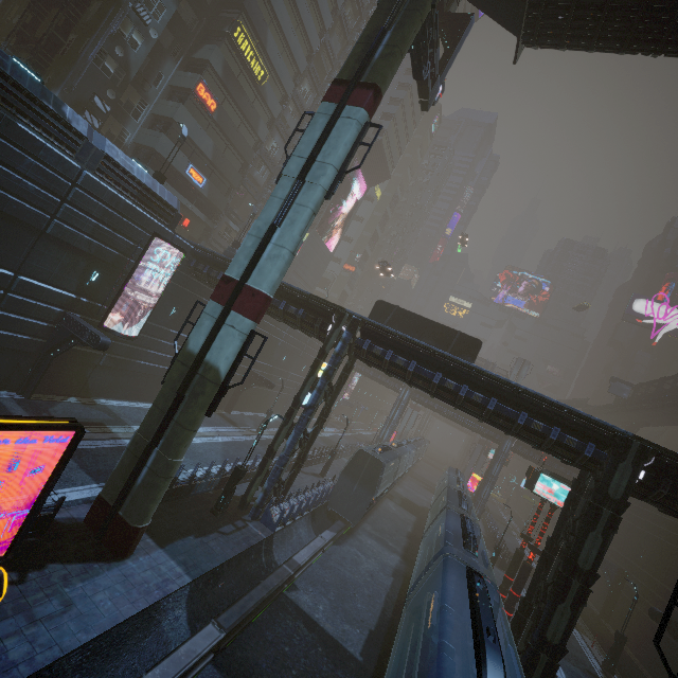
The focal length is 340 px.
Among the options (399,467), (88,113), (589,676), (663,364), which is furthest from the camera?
(663,364)

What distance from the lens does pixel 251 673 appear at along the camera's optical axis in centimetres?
1112

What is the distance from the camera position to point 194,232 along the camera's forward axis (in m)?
37.9

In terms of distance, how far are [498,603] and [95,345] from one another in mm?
29150

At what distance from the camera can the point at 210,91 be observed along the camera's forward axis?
98.4 ft

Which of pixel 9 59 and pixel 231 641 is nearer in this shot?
pixel 231 641

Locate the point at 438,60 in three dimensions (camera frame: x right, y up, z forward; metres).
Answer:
(5.35, 15.02, 18.31)

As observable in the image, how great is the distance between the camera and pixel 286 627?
13633 millimetres

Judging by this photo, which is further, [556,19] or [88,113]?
[88,113]

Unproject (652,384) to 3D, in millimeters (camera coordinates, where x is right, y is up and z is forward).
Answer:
(44008, -6329, 47656)

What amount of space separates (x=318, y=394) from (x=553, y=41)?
2112 centimetres

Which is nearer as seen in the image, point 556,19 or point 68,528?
point 68,528

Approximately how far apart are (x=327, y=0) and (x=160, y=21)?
2095 cm

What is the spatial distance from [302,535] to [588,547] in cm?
1442

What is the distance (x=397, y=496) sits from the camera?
135ft

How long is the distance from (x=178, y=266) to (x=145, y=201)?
14.0 ft

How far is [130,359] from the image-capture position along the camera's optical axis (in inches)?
913

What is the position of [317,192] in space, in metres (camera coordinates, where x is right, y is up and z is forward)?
(-0.80, 5.41, 12.50)

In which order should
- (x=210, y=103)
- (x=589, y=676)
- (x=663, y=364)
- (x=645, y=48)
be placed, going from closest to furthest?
(x=645, y=48)
(x=589, y=676)
(x=210, y=103)
(x=663, y=364)

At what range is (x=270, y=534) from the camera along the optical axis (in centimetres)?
1733

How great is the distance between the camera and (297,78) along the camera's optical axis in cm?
3862

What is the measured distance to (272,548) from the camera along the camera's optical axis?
17.3m

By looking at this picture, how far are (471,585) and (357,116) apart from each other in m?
16.5
